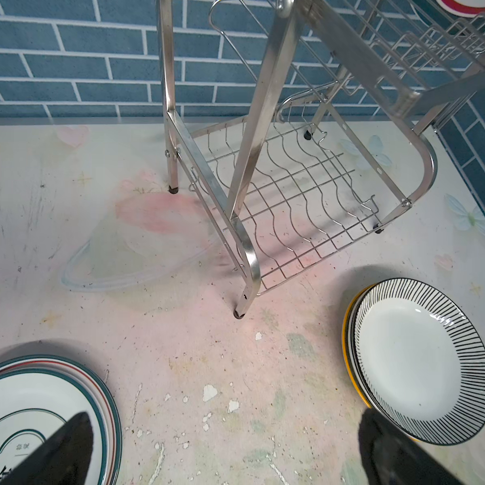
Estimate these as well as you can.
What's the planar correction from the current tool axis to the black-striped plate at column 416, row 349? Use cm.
28.2 centimeters to the right, 20.3 centimeters down
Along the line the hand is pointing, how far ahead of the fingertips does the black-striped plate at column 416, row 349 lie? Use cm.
23.9 centimeters
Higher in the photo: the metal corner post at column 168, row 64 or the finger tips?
the metal corner post at column 168, row 64
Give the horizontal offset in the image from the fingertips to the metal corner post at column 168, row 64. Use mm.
60 millimeters to the left
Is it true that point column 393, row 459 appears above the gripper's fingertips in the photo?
no
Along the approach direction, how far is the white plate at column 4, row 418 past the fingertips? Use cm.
13.2 centimeters
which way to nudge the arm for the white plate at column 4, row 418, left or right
left
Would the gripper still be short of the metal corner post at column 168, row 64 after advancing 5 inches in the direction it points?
yes
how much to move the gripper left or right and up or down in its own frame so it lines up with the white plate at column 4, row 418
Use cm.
24.5 centimeters to the left, 19.3 centimeters down
